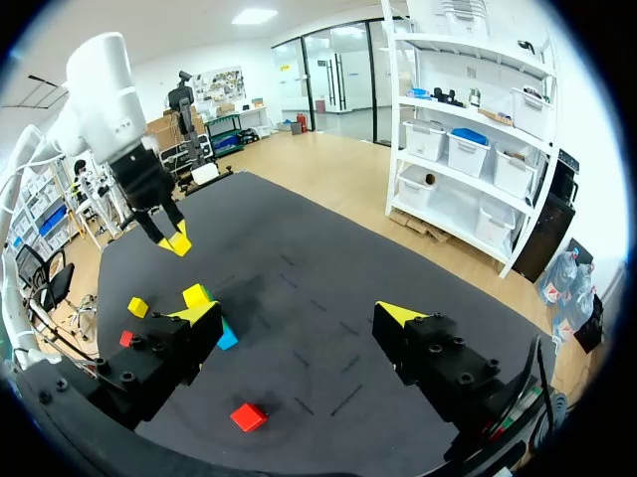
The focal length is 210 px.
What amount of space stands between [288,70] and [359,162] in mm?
2762

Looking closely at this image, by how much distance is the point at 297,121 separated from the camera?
3894 millimetres

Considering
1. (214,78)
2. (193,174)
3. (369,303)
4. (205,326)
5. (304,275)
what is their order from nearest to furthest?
(205,326) → (369,303) → (304,275) → (193,174) → (214,78)

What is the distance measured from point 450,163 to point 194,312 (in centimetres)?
144.1

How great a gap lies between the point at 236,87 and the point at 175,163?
189.3 cm

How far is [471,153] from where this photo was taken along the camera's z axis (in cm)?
88.9

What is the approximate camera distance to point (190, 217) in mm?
594

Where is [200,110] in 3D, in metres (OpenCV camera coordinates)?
(-1.902, -2.203, 3.023)

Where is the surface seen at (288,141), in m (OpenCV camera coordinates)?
(-0.313, -1.654, 3.610)

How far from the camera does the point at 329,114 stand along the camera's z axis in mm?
3495

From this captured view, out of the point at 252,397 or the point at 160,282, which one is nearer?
the point at 252,397

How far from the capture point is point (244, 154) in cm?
338.3

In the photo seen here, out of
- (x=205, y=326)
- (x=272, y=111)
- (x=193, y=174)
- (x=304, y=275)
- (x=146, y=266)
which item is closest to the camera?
(x=205, y=326)

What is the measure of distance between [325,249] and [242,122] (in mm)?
4174

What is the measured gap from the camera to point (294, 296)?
0.349m

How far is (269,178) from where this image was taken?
8.134 ft

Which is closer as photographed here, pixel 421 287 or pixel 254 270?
pixel 421 287

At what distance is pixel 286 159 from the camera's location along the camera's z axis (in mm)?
2904

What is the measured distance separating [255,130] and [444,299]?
14.234ft

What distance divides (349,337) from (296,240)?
0.243m

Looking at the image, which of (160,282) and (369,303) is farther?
(160,282)

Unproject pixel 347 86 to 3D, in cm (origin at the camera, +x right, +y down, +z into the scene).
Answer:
(71.6, -244.1, 288.3)

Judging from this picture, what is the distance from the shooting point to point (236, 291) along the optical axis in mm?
368
